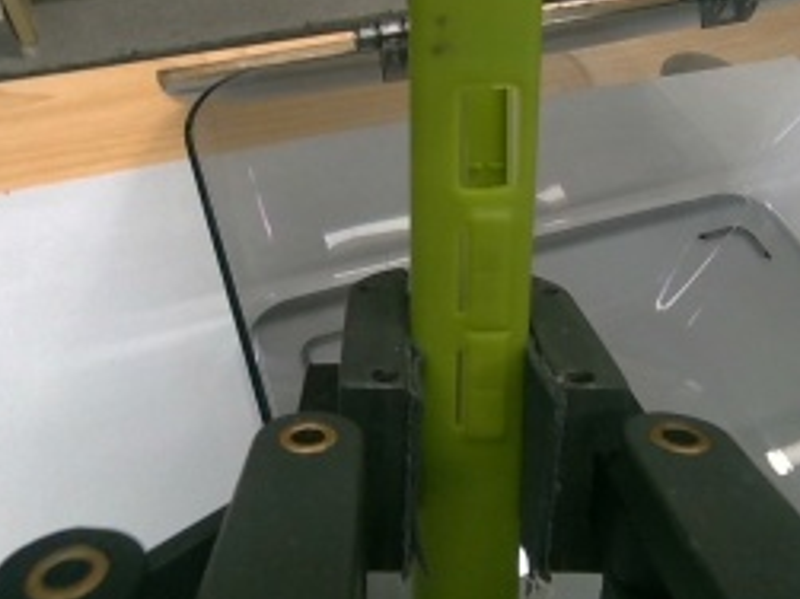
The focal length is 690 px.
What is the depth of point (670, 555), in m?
0.061
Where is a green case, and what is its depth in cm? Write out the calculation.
Pixel: (476, 211)
Edges: (412, 289), (530, 289)
Size in the image = 530 − 412 = 118 px
True size ≈ 1.5 cm
Depth = focal length × true size / size in the image = 690 × 1.5 / 118 = 8.8 cm
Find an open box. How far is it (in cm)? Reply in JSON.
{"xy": [728, 291], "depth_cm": 26.1}
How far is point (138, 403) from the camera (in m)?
0.221
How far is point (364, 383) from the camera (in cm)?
8.0
